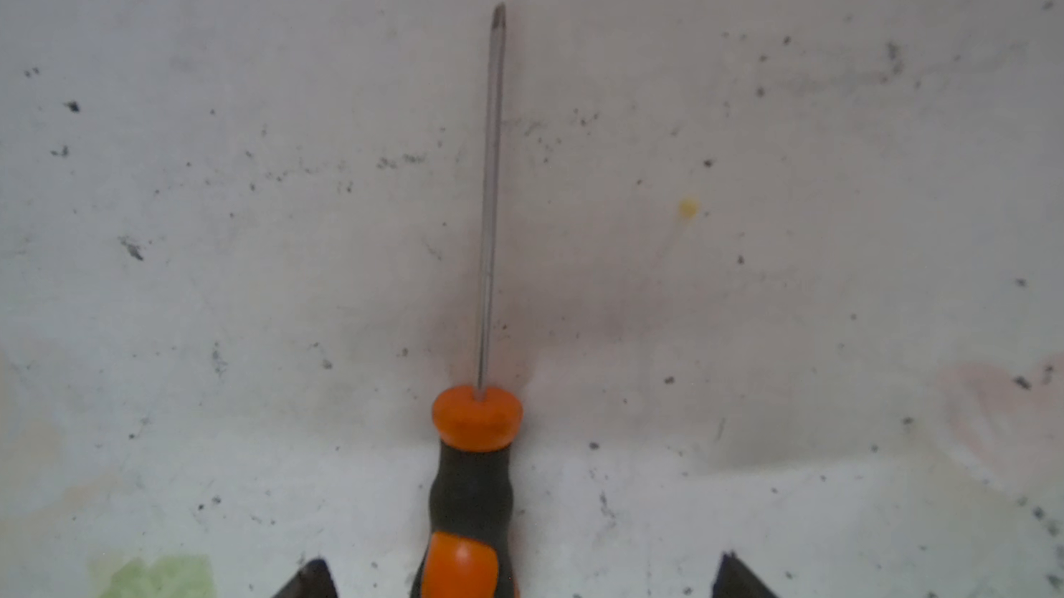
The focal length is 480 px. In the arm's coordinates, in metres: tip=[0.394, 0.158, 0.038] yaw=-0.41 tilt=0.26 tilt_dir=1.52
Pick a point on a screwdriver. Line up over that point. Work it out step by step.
Screwdriver: pixel (466, 526)
Where the gripper would land: (527, 494)
Offset right in the image ≈ -0.012 m
Offset up in the image ≈ 0.003 m
Image right, in the arm's axes = (cos(yaw), sin(yaw)) = (cos(-0.41), sin(-0.41)) = (0.917, -0.399)
Image up, in the arm's axes = (-sin(yaw), cos(yaw)) = (0.399, 0.917)
Move = offset right · image right + offset up · image up = -0.012 · (0.917, -0.399) + 0.003 · (0.399, 0.917) = (-0.010, 0.008) m
Target = tip + move = (0.394, 0.158) + (-0.010, 0.008) = (0.384, 0.166) m
Length of the move = √((-0.010)² + 0.008²) = 0.013 m
Lined up already (within 0.02 m)? 0.013 < 0.02, so yes
